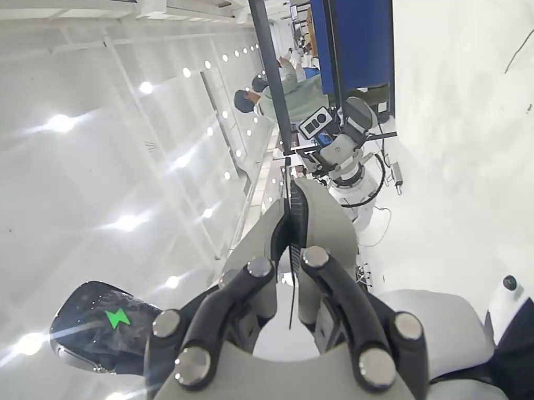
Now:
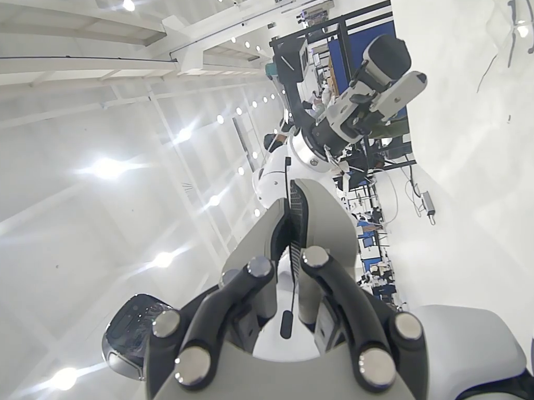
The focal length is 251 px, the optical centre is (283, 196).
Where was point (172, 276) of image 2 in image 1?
[138, 239]
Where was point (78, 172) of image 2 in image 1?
[27, 128]
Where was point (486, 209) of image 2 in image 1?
[478, 203]
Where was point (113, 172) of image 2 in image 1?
[66, 129]
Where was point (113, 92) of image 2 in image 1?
[62, 35]
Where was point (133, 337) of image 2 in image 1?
[84, 332]
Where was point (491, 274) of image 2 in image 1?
[449, 244]
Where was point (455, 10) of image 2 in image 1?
out of view
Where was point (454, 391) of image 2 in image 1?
hidden
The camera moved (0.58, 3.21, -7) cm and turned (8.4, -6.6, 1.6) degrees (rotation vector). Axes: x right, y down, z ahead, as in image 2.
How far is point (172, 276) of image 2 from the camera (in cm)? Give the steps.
In image 1: (138, 239)
Lens distortion: too large to triangulate
Depth by eye ~ 421.2 cm
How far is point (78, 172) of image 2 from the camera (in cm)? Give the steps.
In image 1: (27, 128)
Lens distortion: too large to triangulate
Depth by eye ~ 326.0 cm
